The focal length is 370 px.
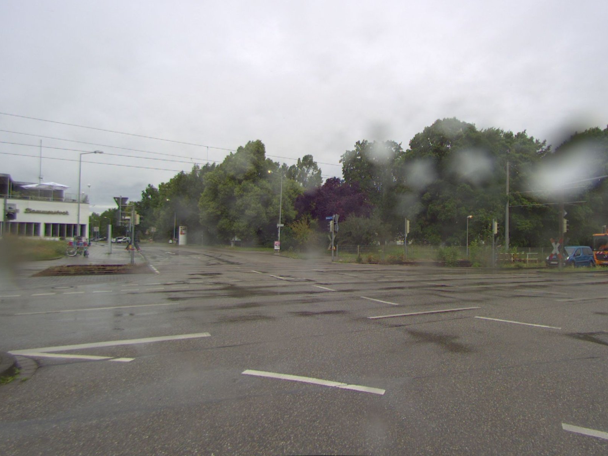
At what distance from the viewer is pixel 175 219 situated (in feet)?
256

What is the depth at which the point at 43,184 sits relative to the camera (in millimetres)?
46942

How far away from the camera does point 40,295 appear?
4342 centimetres

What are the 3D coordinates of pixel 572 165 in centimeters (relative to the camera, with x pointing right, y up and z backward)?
(3977, 884, -5308)

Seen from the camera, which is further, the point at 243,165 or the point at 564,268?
the point at 243,165

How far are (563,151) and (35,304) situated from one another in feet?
263

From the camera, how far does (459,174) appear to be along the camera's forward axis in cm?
4383

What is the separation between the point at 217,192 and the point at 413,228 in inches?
1099

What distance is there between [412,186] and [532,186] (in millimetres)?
15758

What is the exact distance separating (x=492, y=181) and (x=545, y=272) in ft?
77.2

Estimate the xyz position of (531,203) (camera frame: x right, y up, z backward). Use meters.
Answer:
(29.13, 3.10, -46.26)

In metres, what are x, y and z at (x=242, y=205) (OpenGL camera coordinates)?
(-8.83, 3.08, -54.55)

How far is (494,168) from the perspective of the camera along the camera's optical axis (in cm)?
4513

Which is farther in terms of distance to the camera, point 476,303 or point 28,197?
point 28,197

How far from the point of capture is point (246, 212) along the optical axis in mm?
53638

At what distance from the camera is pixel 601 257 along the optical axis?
30024 millimetres

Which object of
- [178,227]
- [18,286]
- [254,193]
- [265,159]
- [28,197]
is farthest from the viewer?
[178,227]

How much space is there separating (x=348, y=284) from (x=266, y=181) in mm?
45244

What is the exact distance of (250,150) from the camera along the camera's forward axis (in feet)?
191

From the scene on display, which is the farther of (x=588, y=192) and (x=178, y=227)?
(x=178, y=227)

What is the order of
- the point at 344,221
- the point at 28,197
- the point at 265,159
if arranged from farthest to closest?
1. the point at 265,159
2. the point at 28,197
3. the point at 344,221

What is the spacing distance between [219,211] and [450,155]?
112ft

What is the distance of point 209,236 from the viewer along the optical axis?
72.0 m
